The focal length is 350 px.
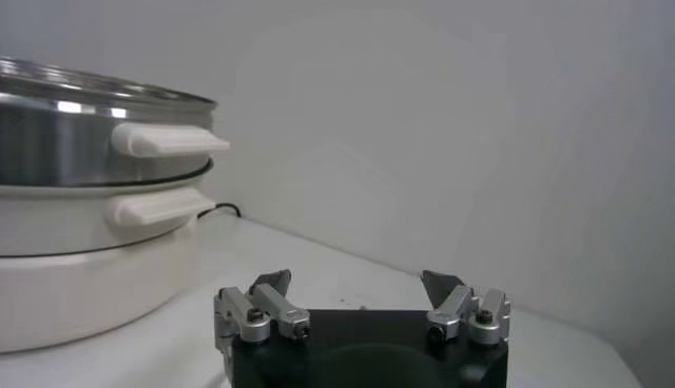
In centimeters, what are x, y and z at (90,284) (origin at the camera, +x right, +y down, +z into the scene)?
(-21.0, 7.4, 28.5)

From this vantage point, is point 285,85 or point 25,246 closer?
point 25,246

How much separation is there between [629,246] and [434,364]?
491 millimetres

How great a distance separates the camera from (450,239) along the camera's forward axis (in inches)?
21.60

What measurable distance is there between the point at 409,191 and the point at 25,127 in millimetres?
461

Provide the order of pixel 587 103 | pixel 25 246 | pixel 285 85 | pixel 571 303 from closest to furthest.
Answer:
pixel 25 246
pixel 587 103
pixel 571 303
pixel 285 85

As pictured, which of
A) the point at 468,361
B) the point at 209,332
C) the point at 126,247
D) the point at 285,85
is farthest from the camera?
the point at 285,85

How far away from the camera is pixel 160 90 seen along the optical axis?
470 millimetres

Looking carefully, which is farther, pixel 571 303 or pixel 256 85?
pixel 256 85

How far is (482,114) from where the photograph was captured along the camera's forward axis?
501 mm

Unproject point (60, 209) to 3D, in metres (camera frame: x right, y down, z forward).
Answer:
(-0.211, 0.010, 0.257)

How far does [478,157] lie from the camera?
513mm

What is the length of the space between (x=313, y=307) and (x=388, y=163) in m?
0.257

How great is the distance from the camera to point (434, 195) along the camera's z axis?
21.48 inches

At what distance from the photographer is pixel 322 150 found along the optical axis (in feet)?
1.959

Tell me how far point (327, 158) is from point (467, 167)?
9.01 inches

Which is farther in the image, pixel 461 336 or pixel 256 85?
pixel 256 85

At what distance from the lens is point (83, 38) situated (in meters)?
0.740

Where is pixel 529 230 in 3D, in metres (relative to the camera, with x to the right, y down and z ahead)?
(0.278, 0.051, 0.506)

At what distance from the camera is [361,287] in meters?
0.506

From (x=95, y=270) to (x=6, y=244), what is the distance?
59 millimetres

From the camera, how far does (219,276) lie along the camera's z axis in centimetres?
45.9

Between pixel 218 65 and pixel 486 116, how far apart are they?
479 mm
